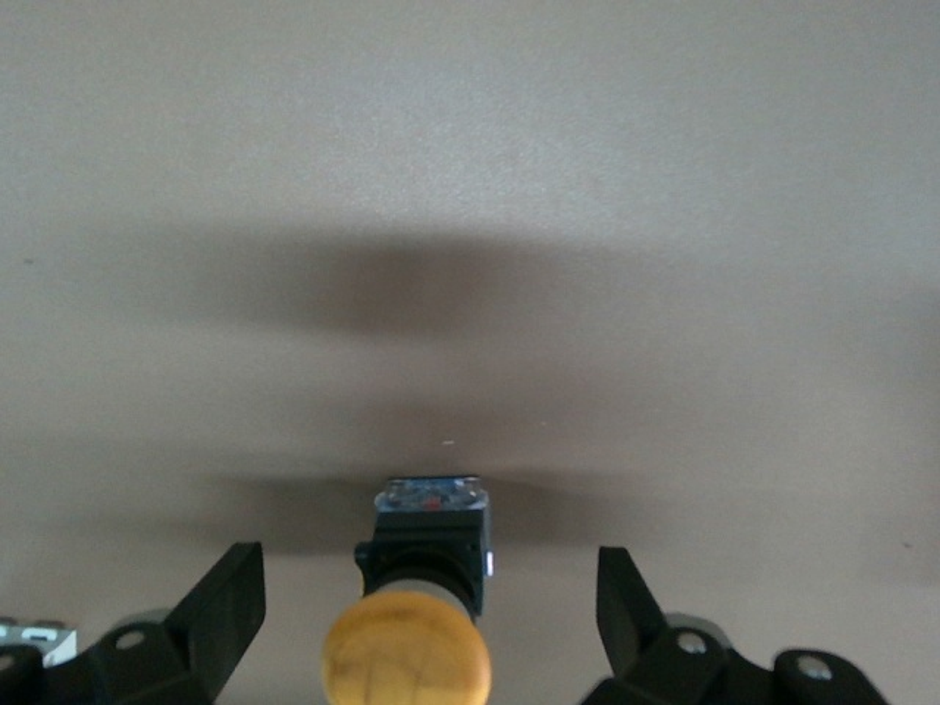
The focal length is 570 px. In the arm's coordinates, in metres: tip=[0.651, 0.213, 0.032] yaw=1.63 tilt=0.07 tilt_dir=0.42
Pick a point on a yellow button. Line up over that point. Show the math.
Yellow button: at (406, 655)
Where the gripper would land: (436, 561)
Error right in the image ≈ -0.005 m
Error up in the image ≈ 0.002 m
Image right, in the arm's axes = (cos(yaw), sin(yaw)) = (cos(1.63), sin(1.63)) = (-0.059, 0.998)
Image up, in the arm's axes = (-sin(yaw), cos(yaw)) = (-0.998, -0.059)
Move = error right * image right + error up * image up = -0.005 * (-0.059, 0.998) + 0.002 * (-0.998, -0.059) = (-0.002, -0.005) m
Target = tip + move = (0.651, 0.213) + (-0.002, -0.005) = (0.649, 0.208) m
Length of the move = sqrt((-0.002)^2 + (-0.005)^2) = 0.005 m
Lined up to begin with (within 0.02 m)? 0.005 < 0.02, so yes
